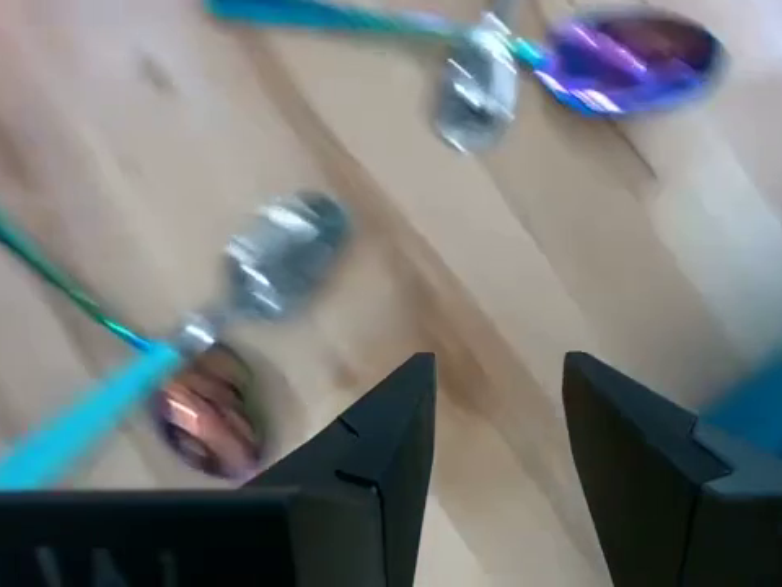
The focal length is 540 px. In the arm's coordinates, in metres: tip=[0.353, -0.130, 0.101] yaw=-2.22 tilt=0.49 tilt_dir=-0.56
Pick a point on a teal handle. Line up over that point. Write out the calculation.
Teal handle: at (41, 260)
Where the gripper would land: (502, 370)
Error right in the image ≈ -0.185 m
Error up in the image ≈ 0.044 m
Image right, in the arm's axes = (cos(yaw), sin(yaw)) = (cos(-2.22), sin(-2.22)) = (-0.605, -0.797)
Image up, in the arm's axes = (-sin(yaw), cos(yaw)) = (0.797, -0.605)
Move = error right × image right + error up × image up = -0.185 × (-0.605, -0.797) + 0.044 × (0.797, -0.605) = (0.147, 0.121) m
Target = tip + move = (0.353, -0.130) + (0.147, 0.121) = (0.500, -0.009) m
Distance to move = √(0.147² + 0.121²) = 0.190 m
Lined up already (within 0.02 m)? 0.190 ≥ 0.02, so no
